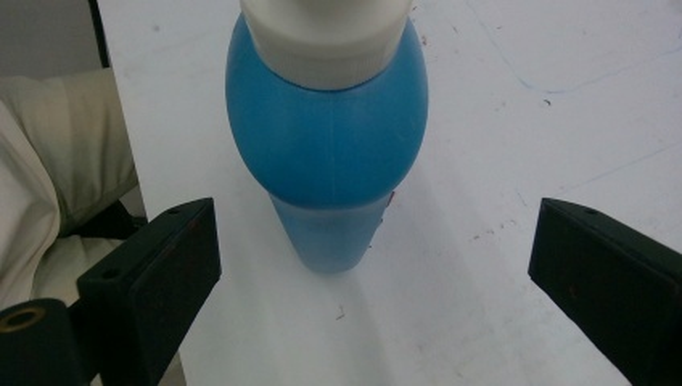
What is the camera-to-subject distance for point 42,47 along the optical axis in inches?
41.35

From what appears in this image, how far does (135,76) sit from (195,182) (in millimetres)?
105

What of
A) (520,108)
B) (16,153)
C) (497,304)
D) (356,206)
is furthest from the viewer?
(16,153)

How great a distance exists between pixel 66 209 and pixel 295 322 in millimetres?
342

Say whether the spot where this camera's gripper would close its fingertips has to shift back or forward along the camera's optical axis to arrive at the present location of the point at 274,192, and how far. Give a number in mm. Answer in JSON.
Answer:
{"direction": "back", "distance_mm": 27}

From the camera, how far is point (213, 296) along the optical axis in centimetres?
22.4

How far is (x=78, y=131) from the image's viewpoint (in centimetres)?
39.1

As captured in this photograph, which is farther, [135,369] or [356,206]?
[356,206]

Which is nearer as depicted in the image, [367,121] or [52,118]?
[367,121]

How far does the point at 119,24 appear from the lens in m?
0.287

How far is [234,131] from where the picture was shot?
8.7 cm

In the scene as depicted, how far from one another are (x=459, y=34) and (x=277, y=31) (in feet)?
0.934

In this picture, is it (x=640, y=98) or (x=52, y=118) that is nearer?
(x=640, y=98)

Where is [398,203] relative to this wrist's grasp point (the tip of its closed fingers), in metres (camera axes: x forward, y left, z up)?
(0.136, -0.032, -0.001)

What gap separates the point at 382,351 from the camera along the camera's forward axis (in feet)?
0.715

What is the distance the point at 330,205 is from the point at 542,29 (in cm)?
31.8

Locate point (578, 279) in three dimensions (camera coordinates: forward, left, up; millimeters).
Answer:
(80, -55, -20)

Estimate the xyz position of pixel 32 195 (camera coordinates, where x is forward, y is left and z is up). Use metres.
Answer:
(0.336, 0.298, -0.003)

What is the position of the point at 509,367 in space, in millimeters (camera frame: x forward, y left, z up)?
(218, -106, -110)

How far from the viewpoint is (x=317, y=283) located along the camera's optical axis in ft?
0.753

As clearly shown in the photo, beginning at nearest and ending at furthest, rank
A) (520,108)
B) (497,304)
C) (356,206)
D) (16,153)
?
(356,206)
(497,304)
(520,108)
(16,153)

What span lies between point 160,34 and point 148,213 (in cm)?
15.2

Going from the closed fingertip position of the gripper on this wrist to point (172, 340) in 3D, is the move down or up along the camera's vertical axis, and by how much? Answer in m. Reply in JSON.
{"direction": "down", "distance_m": 0.025}

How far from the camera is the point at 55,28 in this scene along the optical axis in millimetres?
1071

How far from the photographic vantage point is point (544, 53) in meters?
0.295

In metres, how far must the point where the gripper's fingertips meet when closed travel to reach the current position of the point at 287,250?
0.135

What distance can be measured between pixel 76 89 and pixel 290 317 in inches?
14.95
